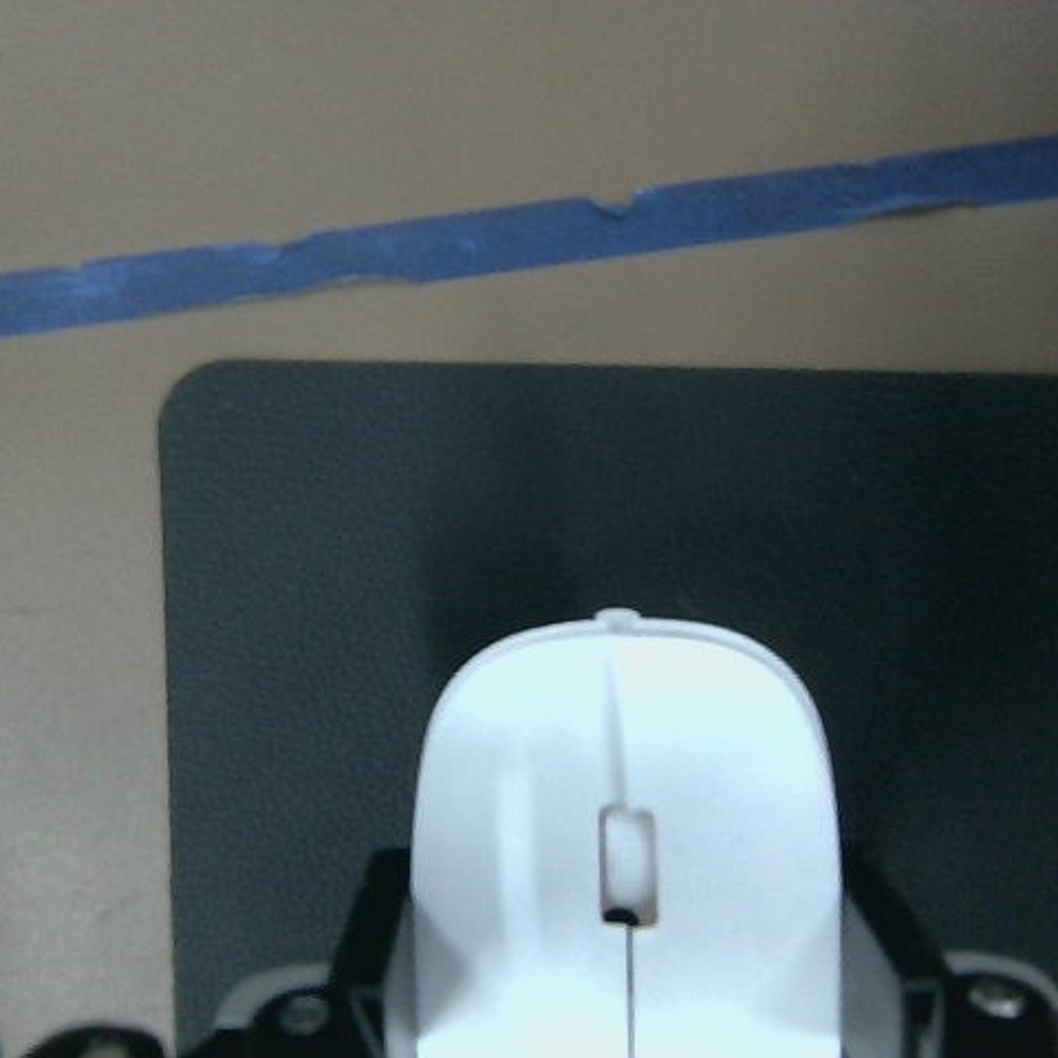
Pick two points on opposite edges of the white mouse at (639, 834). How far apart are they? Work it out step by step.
True size ≈ 5.5 cm
Opposite edges: (415, 834), (836, 834)
Size in pixels = 836 − 415 = 421 px
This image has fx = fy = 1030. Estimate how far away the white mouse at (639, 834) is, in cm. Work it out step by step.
Distance = focal length × true size / size in pixels = 1030 × 5.5 / 421 = 13.5 cm
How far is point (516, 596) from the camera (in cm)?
16.9
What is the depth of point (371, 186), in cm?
16.2
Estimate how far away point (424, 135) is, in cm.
16.1
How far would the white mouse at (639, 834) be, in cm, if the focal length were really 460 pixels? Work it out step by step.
Distance = focal length × true size / size in pixels = 460 × 5.5 / 421 = 6.0 cm
